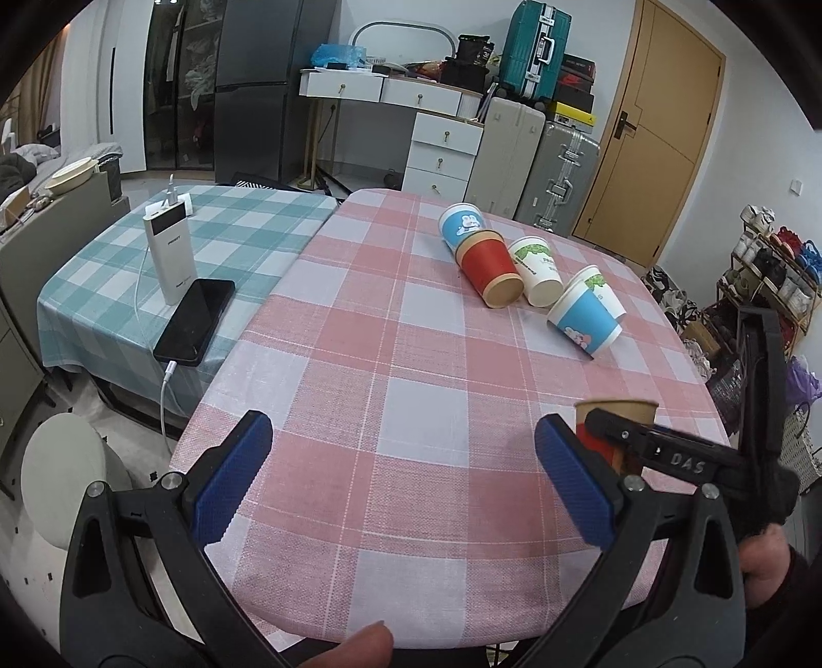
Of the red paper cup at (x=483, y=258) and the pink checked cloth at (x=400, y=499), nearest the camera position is the pink checked cloth.
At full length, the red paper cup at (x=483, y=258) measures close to 9.9 cm.
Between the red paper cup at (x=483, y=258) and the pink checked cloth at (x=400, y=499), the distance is 28.6 cm.
